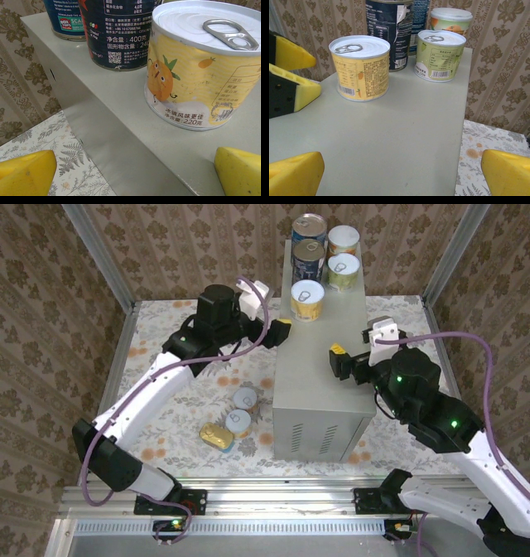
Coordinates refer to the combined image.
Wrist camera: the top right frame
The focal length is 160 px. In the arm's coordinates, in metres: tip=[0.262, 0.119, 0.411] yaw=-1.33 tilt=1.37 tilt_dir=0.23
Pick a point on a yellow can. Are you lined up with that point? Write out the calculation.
Yellow can: pixel (360, 67)
Where the gripper would land if it went straight down: (399, 195)
Gap right in the image ≈ -0.046 m
Gap up in the image ≈ 0.115 m
Image right, in the arm's axes = (cos(yaw), sin(yaw)) = (cos(-1.33), sin(-1.33)) = (0.238, -0.971)
Image up, in the arm's axes = (-sin(yaw), cos(yaw)) = (0.971, 0.238)
Move = gap right × image right + gap up × image up = -0.046 × (0.238, -0.971) + 0.115 × (0.971, 0.238) = (0.101, 0.072) m
Goal = tip + move = (0.262, 0.119) + (0.101, 0.072) = (0.363, 0.191) m
Length of the move = √(0.101² + 0.072²) = 0.124 m
Lined up (within 0.02 m)? 0.124 ≥ 0.02, so no
